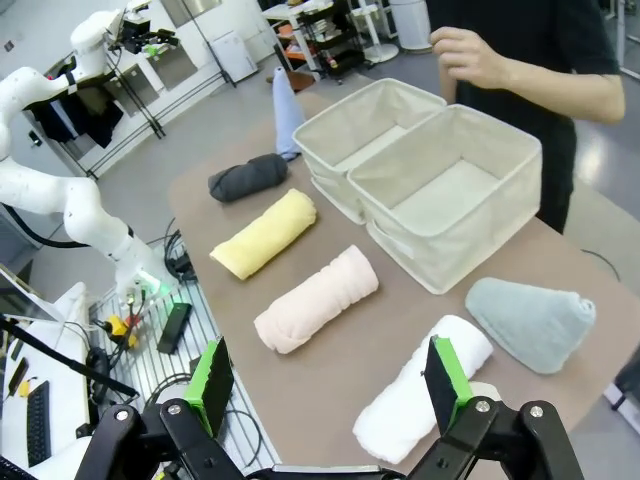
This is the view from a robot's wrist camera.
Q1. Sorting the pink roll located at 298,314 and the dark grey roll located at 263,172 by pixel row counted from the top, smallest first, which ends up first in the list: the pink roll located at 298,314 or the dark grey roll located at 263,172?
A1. the dark grey roll

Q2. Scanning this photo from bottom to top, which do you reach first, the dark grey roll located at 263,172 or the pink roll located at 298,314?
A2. the pink roll

